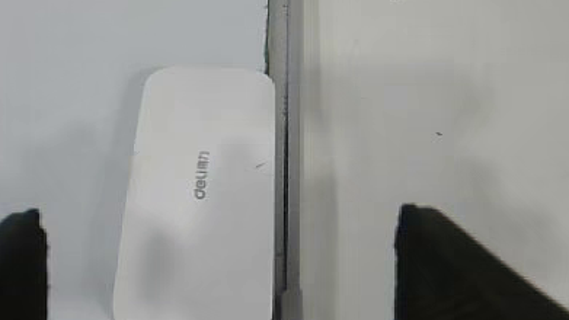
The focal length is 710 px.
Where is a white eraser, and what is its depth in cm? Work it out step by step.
Position in the image: (197, 207)
Edge pixels: (124, 207), (273, 214)
Size in pixels = √((273 − 124)² + (214 − 207)²) = 149 px
True size ≈ 6.1 cm
Distance from the camera = focal length × true size ÷ size in pixels = 710 × 6.1 ÷ 149 = 29.1 cm
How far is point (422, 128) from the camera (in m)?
0.36
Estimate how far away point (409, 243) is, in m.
0.11
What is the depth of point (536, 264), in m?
0.32
